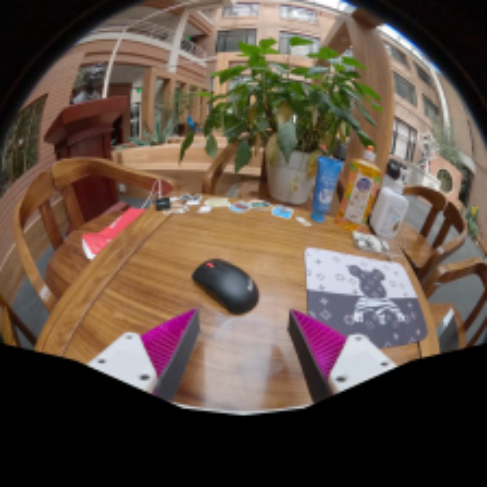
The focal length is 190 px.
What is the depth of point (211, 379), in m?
0.16
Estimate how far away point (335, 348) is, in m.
0.09
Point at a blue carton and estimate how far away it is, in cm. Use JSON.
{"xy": [329, 188], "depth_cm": 40.0}
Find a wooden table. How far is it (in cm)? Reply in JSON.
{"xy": [153, 272], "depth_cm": 27.4}
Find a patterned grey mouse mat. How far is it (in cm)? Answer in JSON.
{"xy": [364, 294], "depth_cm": 26.1}
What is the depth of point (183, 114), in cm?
483.2
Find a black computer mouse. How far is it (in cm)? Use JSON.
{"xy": [225, 283], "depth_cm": 23.9}
